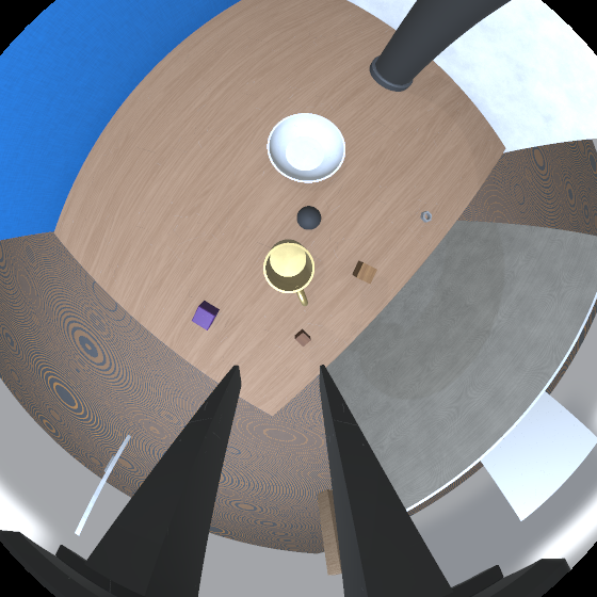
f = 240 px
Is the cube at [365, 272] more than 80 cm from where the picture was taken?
no

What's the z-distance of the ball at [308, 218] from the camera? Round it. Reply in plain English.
The depth of the ball at [308, 218] is 35 cm.

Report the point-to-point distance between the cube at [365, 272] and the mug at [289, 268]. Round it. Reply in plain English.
The vector from the cube at [365, 272] to the mug at [289, 268] has a length of 13 cm.

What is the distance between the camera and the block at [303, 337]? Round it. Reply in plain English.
Relative to the camera, the block at [303, 337] sits at a depth of 44 cm.

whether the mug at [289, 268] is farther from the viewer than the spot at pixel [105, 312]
no

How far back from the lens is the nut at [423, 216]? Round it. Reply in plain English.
The distance between the lens and the nut at [423, 216] is 39 cm.

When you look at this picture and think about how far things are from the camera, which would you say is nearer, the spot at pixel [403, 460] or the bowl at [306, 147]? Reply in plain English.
Comparing how far the spot at pixel [403, 460] and the bowl at [306, 147] are from the camera, the nearer is the bowl at [306, 147].

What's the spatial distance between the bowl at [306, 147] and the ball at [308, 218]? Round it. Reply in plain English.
A string stretched from the bowl at [306, 147] to the ball at [308, 218] would measure 13 cm.

